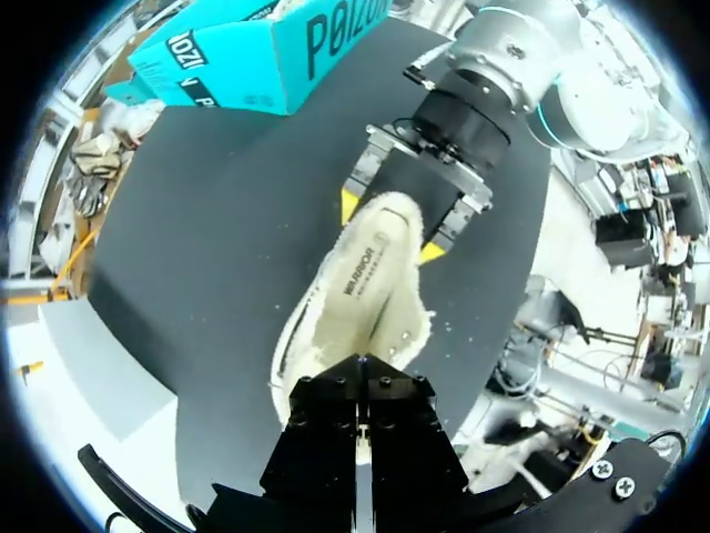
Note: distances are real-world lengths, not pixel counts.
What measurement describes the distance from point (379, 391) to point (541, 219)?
0.403 m

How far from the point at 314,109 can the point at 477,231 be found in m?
0.271

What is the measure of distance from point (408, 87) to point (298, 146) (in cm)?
20.0

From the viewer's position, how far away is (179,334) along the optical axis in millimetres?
222

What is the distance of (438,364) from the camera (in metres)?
0.269

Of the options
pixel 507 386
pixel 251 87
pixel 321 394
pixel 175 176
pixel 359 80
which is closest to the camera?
pixel 321 394

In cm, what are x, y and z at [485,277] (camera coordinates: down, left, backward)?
(0.5, -16.4, -28.2)

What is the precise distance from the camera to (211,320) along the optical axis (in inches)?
9.08

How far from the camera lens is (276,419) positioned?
0.780ft

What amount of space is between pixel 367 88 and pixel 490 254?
0.968 ft

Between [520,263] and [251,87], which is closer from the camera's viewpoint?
[251,87]

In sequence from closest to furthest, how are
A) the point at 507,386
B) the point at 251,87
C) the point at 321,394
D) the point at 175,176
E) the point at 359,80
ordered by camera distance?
the point at 321,394
the point at 251,87
the point at 175,176
the point at 359,80
the point at 507,386

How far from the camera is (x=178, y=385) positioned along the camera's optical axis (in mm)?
217

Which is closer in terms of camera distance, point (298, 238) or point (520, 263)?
point (298, 238)

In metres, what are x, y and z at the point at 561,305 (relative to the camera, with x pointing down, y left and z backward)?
(0.148, -0.899, -0.762)

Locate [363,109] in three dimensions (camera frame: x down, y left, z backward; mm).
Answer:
(-220, -2, -261)

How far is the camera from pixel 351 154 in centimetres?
25.8

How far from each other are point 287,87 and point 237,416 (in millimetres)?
408

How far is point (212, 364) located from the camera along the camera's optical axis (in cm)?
22.8

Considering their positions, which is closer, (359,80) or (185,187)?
(185,187)

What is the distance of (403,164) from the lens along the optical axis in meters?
0.267

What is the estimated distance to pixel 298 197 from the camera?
9.78 inches
